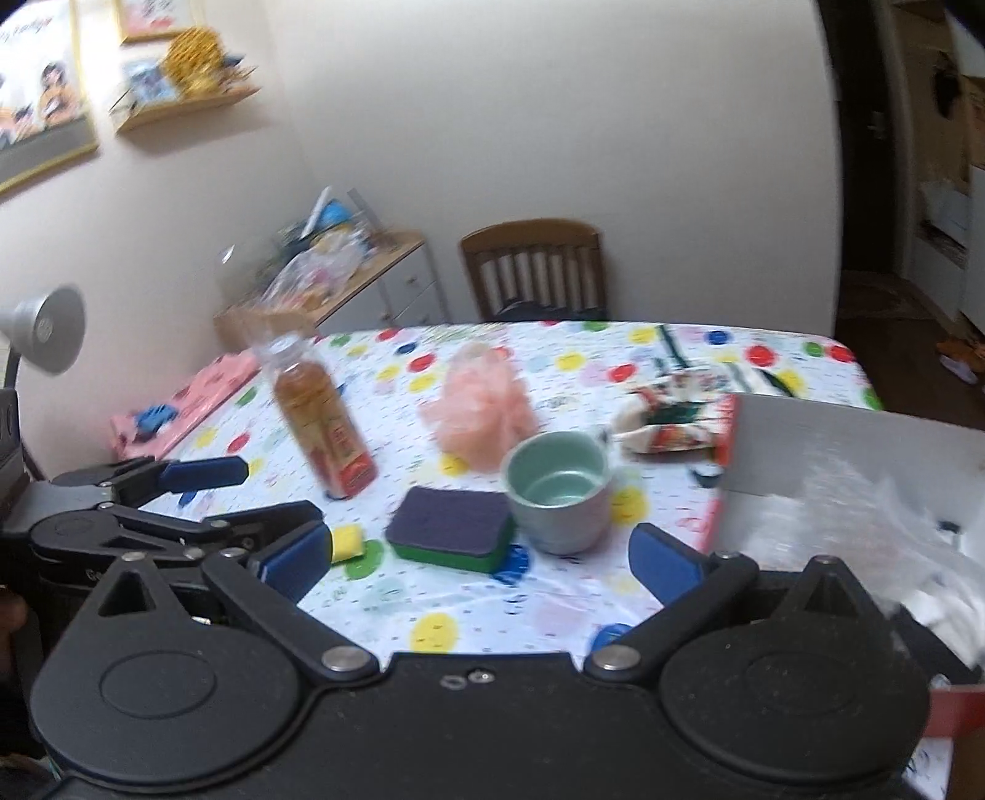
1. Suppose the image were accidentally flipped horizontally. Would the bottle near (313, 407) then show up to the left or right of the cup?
right
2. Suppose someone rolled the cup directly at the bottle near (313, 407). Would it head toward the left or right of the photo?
left
